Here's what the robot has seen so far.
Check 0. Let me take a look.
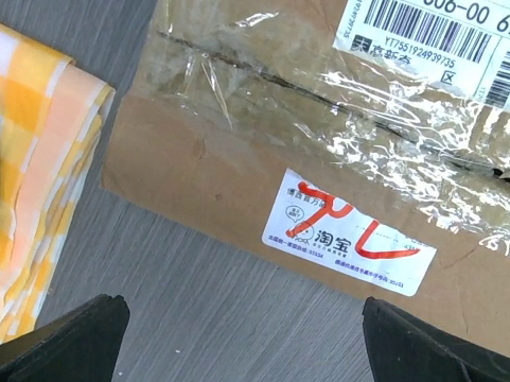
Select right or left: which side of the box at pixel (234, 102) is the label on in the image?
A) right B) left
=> A) right
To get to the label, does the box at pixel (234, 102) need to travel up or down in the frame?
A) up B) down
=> B) down
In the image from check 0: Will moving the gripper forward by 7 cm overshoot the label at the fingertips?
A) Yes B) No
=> A) Yes
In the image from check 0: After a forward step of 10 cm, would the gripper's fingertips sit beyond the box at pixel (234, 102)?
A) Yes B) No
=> A) Yes
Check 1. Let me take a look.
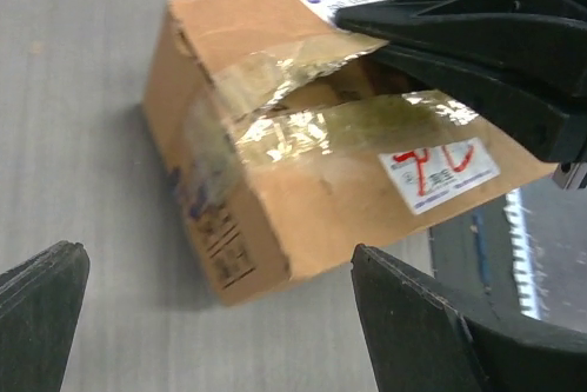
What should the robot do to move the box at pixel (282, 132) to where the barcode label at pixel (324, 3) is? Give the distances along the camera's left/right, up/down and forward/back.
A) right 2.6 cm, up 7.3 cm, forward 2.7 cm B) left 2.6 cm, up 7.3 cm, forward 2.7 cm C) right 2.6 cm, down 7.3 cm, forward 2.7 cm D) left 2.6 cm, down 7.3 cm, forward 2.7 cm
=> A) right 2.6 cm, up 7.3 cm, forward 2.7 cm
